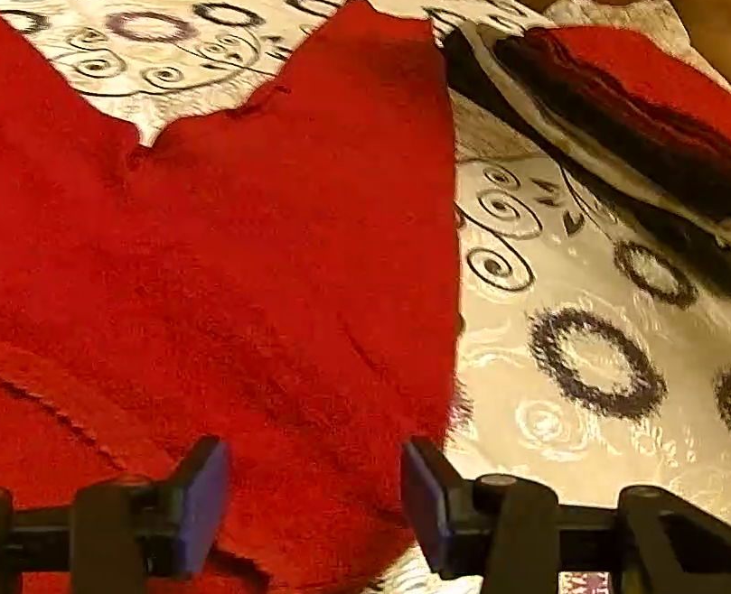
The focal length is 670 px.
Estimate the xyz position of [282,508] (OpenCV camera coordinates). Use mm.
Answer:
(-22, 58, 177)

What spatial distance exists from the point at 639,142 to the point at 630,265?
8.7 centimetres

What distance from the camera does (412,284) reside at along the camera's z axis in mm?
277

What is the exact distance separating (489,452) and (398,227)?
0.121m

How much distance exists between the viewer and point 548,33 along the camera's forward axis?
0.437 m

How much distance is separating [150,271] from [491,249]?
168mm

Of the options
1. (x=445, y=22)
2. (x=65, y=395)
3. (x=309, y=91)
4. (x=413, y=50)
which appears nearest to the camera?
(x=65, y=395)

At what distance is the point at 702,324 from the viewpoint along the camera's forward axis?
0.340 meters

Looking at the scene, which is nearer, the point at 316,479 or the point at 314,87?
the point at 316,479

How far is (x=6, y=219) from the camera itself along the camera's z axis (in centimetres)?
23.0

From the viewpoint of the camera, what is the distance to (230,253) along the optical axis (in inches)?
9.91

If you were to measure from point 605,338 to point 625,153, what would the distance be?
0.158m

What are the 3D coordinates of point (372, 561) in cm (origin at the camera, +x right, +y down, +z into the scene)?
(0.3, 7.1, 17.2)

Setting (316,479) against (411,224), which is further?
(411,224)

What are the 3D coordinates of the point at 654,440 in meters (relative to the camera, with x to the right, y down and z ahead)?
(0.120, 0.059, 0.255)

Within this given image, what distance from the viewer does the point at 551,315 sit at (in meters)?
0.300

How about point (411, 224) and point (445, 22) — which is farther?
point (445, 22)

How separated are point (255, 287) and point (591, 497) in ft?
0.469

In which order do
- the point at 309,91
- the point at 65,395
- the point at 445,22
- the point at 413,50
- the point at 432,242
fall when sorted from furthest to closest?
the point at 445,22 → the point at 413,50 → the point at 309,91 → the point at 432,242 → the point at 65,395

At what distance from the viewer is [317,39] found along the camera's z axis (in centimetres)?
47.3

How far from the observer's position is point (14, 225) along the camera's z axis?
0.229 meters

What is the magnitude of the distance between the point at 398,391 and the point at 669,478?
11.7 centimetres

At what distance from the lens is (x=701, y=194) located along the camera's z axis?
368mm
